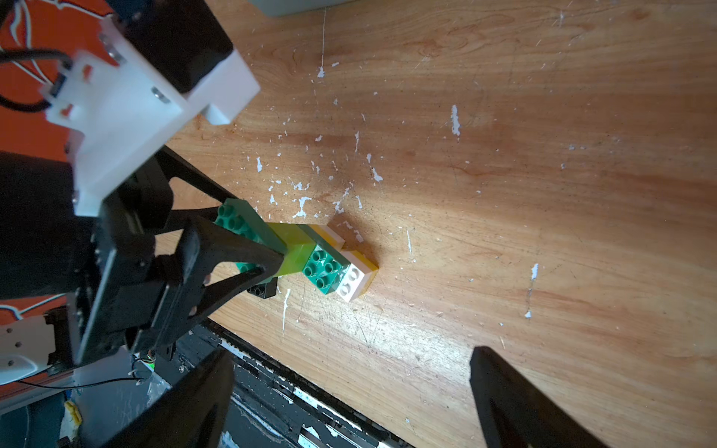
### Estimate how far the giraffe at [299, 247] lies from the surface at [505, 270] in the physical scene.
176 millimeters

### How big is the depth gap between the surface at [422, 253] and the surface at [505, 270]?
By about 32 millimeters.

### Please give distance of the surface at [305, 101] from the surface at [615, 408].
That's roughly 388 millimeters.

